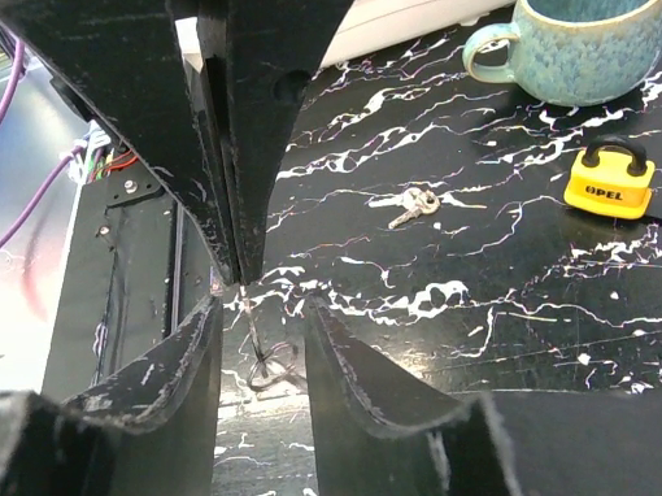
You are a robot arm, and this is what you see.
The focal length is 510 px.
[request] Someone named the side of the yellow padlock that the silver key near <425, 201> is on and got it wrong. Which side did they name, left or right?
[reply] right
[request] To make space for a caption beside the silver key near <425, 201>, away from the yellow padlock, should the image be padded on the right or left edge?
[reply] left
